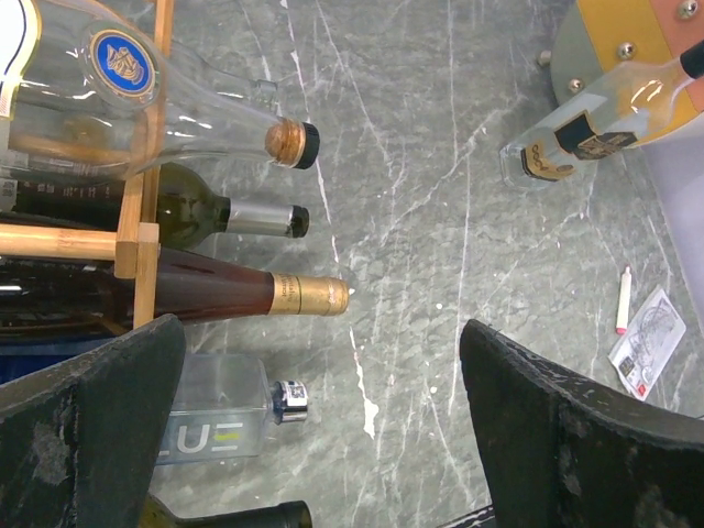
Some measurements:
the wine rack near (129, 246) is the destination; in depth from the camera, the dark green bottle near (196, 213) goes closer
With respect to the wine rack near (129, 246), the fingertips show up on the right side of the frame.
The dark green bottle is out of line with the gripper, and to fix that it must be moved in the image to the right.
